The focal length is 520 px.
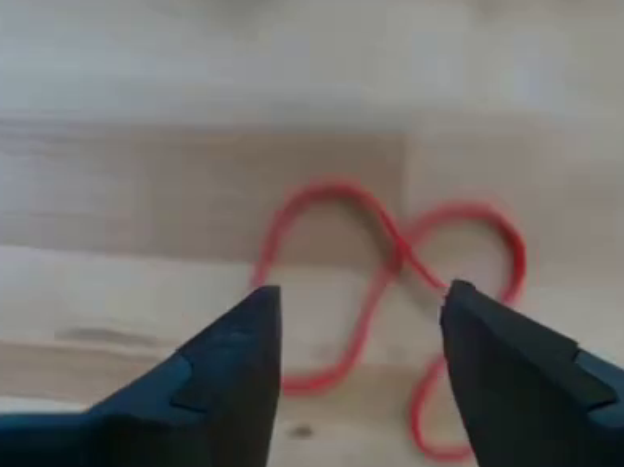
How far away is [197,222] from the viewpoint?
132 mm

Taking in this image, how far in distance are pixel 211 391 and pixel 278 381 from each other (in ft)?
0.123

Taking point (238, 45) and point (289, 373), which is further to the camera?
point (289, 373)

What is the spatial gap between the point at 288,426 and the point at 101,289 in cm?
6.3

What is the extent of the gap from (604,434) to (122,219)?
0.372ft

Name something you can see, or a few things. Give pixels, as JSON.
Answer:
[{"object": "red band", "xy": [401, 257]}]

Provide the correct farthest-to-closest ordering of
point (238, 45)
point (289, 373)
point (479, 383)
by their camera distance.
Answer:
1. point (289, 373)
2. point (238, 45)
3. point (479, 383)

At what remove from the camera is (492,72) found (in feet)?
0.395

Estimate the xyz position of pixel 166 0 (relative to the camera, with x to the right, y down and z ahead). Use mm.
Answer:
(-34, -54, 118)

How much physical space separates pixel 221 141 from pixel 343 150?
0.030 metres

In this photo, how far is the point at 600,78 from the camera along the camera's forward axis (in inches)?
4.72

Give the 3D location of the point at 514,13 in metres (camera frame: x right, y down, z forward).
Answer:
(0.047, -0.051, 0.117)

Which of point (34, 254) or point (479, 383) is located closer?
point (479, 383)

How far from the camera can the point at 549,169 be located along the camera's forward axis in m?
0.126

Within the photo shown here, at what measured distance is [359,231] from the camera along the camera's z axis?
131 mm

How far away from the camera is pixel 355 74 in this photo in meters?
0.121

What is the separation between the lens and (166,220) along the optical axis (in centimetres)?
13.2

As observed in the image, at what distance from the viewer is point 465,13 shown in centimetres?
11.7
